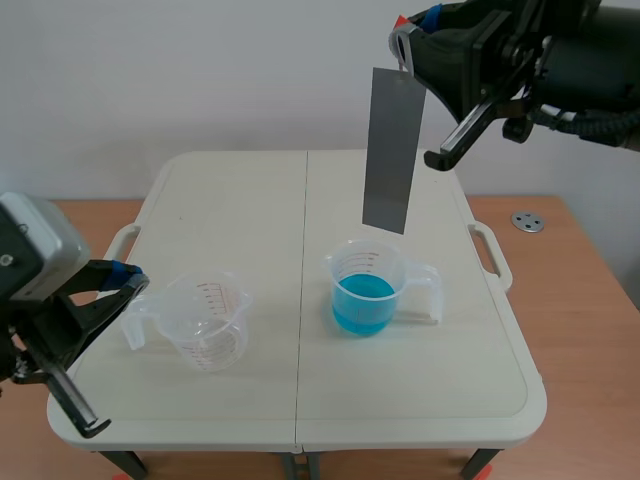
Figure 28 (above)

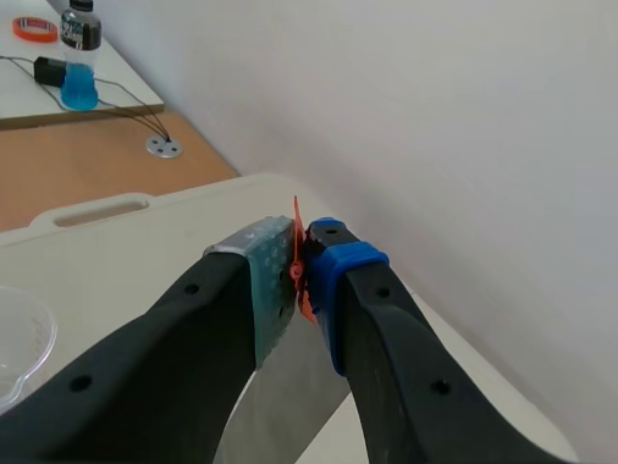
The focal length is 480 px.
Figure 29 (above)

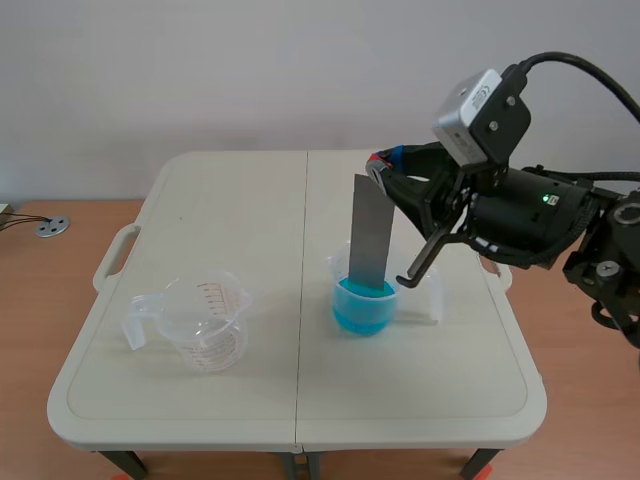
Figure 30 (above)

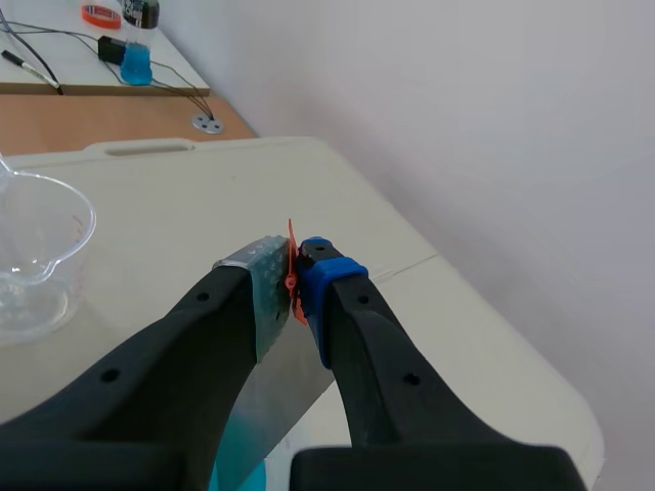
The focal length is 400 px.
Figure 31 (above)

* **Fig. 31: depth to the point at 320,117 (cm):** 80.7
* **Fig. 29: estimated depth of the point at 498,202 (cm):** 62.6
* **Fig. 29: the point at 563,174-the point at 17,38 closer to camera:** point at 563,174
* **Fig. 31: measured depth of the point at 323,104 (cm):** 79.4
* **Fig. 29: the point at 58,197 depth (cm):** 83.1
